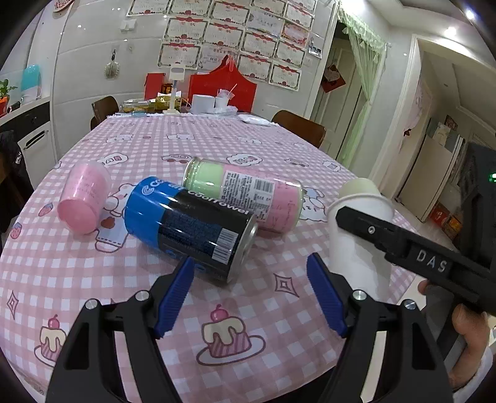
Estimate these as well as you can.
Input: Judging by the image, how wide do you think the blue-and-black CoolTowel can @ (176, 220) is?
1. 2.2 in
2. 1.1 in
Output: 1
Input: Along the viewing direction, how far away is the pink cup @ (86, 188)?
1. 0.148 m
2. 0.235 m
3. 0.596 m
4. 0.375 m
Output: 1
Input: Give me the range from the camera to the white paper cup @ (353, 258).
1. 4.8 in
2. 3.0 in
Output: 1
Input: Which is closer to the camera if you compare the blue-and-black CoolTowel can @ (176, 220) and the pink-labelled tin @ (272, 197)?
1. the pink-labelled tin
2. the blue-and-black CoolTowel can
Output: 2
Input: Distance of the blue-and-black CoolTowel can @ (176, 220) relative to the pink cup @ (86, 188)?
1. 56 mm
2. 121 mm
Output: 2
